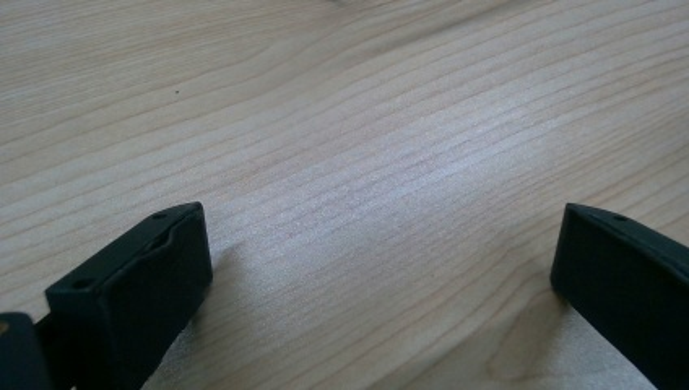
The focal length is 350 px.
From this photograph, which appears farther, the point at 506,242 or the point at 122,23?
the point at 122,23

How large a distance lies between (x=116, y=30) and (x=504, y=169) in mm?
157

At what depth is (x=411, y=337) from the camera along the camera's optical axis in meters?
0.092

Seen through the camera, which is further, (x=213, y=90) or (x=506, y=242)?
(x=213, y=90)

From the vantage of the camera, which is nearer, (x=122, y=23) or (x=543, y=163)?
(x=543, y=163)

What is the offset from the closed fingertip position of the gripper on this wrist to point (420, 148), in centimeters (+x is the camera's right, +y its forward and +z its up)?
(1.5, 0.4, 2.2)

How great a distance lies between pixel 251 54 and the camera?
0.442ft

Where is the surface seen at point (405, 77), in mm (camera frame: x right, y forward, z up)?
(23, 130, 43)

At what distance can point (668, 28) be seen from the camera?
0.143 m

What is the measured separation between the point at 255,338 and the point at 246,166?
52mm

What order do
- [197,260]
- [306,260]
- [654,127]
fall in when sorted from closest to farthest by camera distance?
[197,260], [306,260], [654,127]

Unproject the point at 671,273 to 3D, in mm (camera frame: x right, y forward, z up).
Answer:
(55, 58, -13)

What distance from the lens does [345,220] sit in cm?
10.6

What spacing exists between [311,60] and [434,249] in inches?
3.27

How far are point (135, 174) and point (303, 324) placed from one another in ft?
0.234

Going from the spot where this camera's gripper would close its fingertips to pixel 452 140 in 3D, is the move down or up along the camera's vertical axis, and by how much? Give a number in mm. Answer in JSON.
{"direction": "up", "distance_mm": 25}

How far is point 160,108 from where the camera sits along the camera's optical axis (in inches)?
4.85

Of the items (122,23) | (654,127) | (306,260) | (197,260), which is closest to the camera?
(197,260)

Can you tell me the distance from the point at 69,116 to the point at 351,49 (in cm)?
10.4

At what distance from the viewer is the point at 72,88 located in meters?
0.127

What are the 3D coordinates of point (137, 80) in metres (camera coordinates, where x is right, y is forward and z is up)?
(-0.076, 0.129, 0.042)

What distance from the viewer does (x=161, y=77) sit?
0.130 m

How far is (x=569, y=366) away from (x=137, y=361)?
99mm

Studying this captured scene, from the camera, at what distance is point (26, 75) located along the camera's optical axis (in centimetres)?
13.0

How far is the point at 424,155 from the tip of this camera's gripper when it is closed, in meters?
0.026

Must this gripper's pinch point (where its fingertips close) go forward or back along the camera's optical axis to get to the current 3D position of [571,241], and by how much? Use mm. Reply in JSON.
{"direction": "back", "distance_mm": 33}

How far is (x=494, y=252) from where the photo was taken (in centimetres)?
10.2
